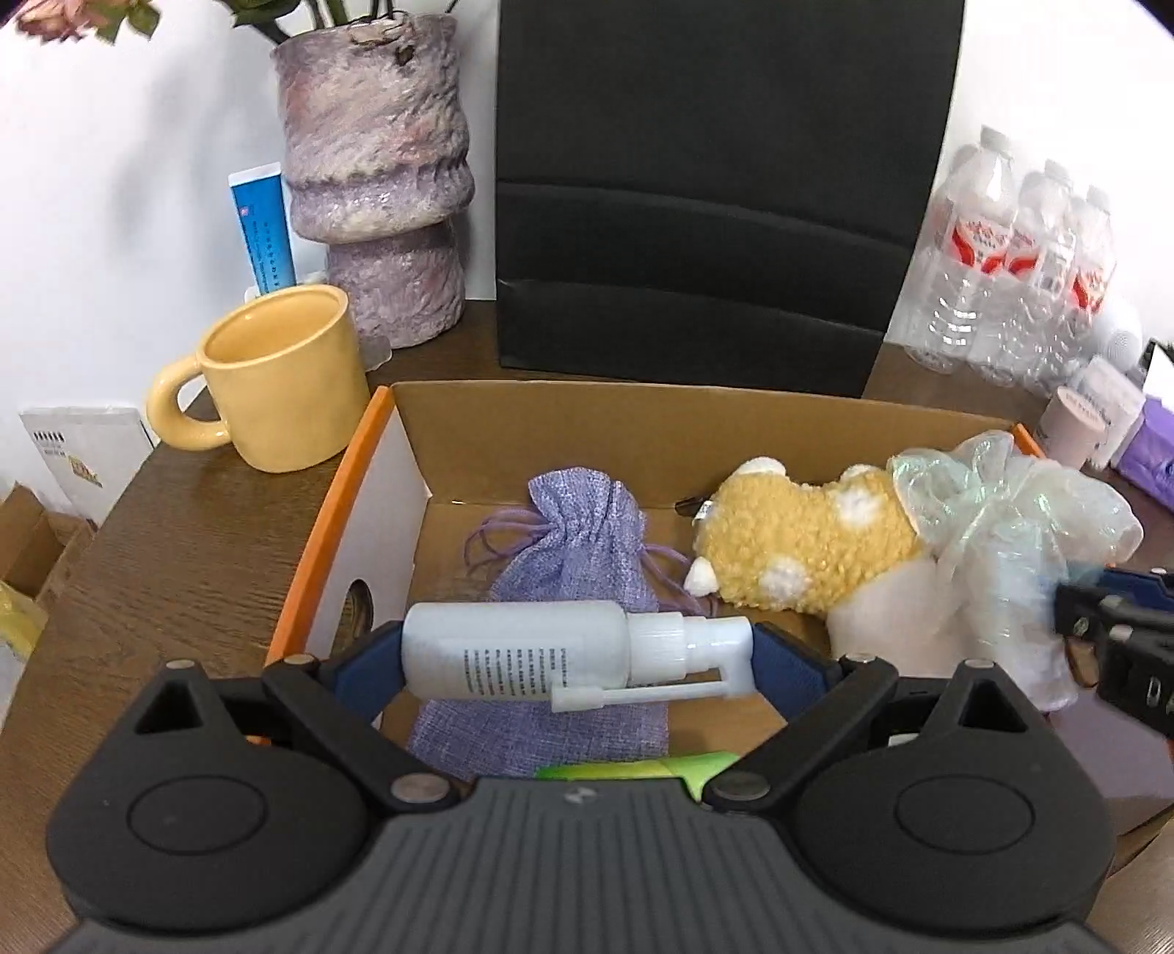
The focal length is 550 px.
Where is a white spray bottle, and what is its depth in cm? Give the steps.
Pixel: (513, 649)
Edges: (577, 602), (578, 711)
Size in pixels = sqrt((578 - 577)^2 + (711 - 602)^2) = 109 px
Physical size: about 2.8 cm
Distance from the camera = focal length * physical size / size in pixels = 550 * 2.8 / 109 = 14.1 cm
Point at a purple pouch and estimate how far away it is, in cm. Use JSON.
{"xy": [573, 543], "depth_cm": 21.6}
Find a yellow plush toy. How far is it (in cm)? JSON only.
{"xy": [799, 543], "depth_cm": 19.9}
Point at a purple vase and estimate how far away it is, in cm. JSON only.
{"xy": [374, 183], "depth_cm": 27.9}
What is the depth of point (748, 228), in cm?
27.6
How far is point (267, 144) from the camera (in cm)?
35.3
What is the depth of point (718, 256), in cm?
29.2
